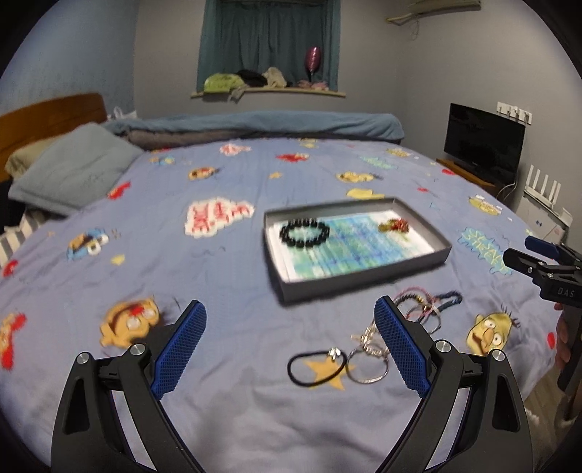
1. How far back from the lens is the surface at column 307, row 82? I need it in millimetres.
Roughly 2227 mm from the viewpoint.
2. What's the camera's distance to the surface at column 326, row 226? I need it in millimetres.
Depth: 410 mm.
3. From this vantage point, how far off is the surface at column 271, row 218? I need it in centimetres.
Looks like 42.0 cm.
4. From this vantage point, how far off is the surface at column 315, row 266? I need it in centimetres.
Its depth is about 33.4 cm.
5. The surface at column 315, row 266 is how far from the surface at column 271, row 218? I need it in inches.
About 5.5 in, straight-line.
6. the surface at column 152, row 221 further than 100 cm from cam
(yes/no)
No
